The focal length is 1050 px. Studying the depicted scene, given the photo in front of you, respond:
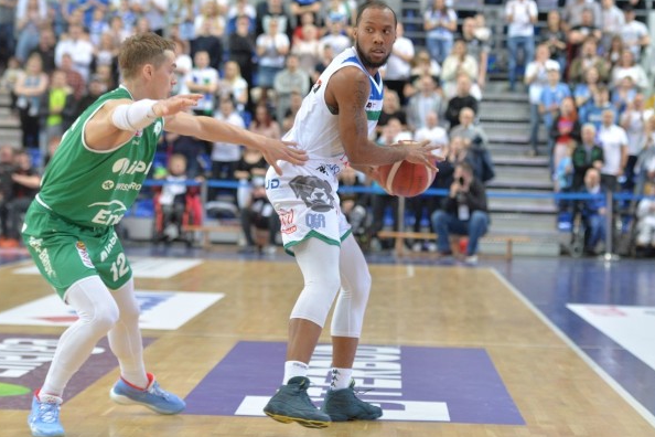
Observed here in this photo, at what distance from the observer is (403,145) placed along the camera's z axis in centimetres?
542

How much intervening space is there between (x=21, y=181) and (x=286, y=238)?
40.4 ft

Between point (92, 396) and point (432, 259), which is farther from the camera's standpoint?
point (432, 259)

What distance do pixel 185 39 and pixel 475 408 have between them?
15.2m

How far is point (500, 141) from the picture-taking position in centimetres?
2046

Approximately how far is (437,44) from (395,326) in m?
12.1

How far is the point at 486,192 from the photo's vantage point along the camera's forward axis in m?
18.2

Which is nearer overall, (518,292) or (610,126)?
(518,292)

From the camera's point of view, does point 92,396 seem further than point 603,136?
No

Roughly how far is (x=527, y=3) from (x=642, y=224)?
17.0ft

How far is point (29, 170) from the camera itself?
17015 mm

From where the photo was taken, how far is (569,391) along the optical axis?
21.8ft

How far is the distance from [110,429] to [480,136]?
12520 millimetres

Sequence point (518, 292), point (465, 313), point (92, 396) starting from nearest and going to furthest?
point (92, 396)
point (465, 313)
point (518, 292)

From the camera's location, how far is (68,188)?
5226mm

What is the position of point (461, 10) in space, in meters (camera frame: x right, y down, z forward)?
(2.76, -4.29, 21.47)

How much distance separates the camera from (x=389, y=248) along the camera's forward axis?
17418mm

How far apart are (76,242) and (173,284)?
6.71 meters

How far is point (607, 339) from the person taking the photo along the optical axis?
28.8 ft

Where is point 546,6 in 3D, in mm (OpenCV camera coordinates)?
(4451, -4315, 21124)

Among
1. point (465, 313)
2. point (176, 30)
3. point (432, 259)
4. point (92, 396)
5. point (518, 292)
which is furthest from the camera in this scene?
point (176, 30)

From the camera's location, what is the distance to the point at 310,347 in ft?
17.7

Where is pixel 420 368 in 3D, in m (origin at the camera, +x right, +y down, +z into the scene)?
(0.64, 1.03, 7.24)
